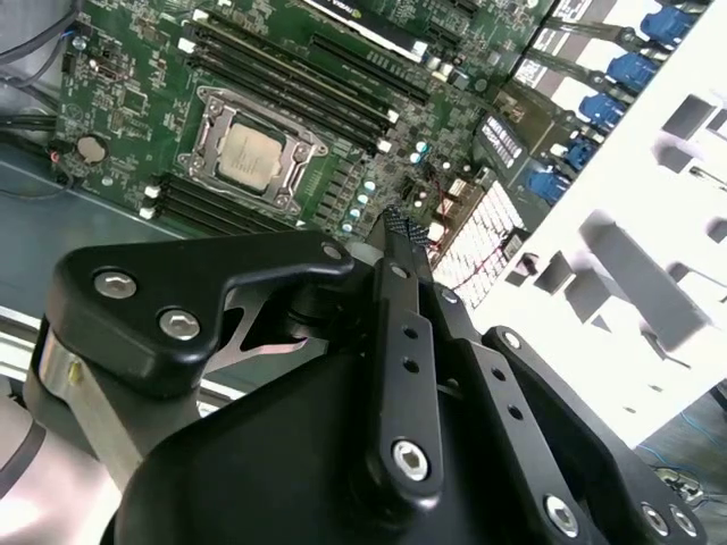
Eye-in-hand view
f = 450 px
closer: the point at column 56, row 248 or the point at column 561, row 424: The point at column 561, row 424
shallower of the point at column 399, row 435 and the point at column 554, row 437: The point at column 399, row 435
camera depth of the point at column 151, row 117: 335 millimetres
